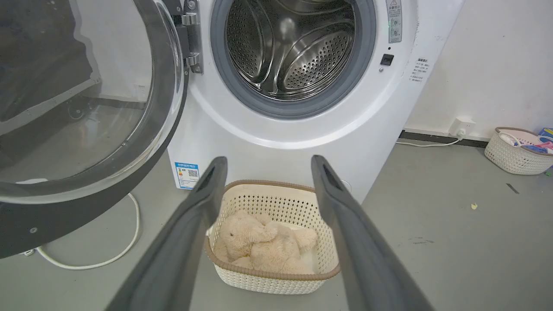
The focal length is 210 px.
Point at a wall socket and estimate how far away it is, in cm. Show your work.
Position in the image: (463, 123)
Endpoints: (454, 136), (469, 117)
Size in the image = sqrt((469 - 454)**2 + (136 - 117)**2) = 24 px
Actual size ~ 12.6 cm
Depth = focal length * actual size / size in the image = 210 * 12.6 / 24 = 110.2 cm
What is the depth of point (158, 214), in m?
0.636
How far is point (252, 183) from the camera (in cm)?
57.5
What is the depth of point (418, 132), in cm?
112.8
